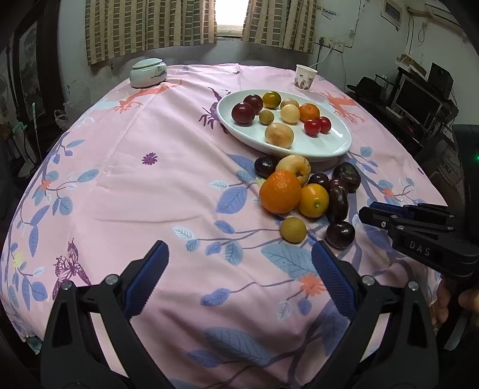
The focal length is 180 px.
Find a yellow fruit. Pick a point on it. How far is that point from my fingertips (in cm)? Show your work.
Where the fingertips would meet: at (239, 237), depth: about 13.1 cm
Yellow fruit: at (293, 230), depth: about 17.1 cm
Ahead = object depth - fingertip depth = 17.1 - 13.1 = 4.0 cm
Right of the fingertips: about 5.3 cm
Down from the fingertips: about 0.4 cm
Total distance = sqrt(ahead^2 + right^2 + down^2) = sqrt(4.0^2 + 5.3^2 + 0.4^2) = 6.7 cm
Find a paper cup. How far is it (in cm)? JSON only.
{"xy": [305, 74], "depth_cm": 46.7}
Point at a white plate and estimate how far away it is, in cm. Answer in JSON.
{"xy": [335, 143], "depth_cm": 30.4}
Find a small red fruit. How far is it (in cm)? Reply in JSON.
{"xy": [311, 126], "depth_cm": 30.1}
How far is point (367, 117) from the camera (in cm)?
43.1
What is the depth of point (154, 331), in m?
0.102
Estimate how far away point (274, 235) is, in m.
0.184
